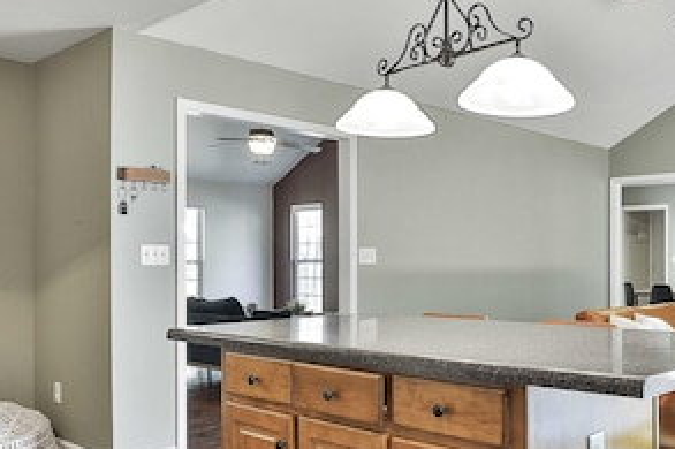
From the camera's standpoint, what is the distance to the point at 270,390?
7.16 ft

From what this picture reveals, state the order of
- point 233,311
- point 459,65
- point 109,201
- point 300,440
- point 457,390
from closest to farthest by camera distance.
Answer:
point 457,390
point 300,440
point 109,201
point 459,65
point 233,311

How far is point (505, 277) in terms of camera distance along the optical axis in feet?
20.6

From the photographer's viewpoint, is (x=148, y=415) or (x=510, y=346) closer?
(x=510, y=346)

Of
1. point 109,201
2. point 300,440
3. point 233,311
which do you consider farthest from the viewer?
point 233,311

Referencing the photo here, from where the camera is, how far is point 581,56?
5.51 metres

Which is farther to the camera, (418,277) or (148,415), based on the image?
(418,277)

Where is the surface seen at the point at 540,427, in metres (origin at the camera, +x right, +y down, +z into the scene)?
(0.44, 0.44, 1.47)

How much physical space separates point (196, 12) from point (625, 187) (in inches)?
217

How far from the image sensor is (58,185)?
476 centimetres

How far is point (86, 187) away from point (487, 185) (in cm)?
317

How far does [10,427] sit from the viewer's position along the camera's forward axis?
4349mm

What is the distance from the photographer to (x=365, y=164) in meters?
5.29

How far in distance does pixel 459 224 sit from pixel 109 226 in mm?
2776

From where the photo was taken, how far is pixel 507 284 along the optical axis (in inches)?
248

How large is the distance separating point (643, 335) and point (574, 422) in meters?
0.49

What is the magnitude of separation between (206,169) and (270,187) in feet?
3.86

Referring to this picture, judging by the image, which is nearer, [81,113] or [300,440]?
[300,440]

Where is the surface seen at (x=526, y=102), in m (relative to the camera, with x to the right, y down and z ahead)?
(0.59, -0.38, 2.16)

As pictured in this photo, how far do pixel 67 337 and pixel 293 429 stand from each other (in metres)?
2.93

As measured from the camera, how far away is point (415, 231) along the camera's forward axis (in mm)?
5588

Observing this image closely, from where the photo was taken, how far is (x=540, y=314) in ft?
21.8

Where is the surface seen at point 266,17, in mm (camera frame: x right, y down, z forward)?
(-369, -1195, 4383)
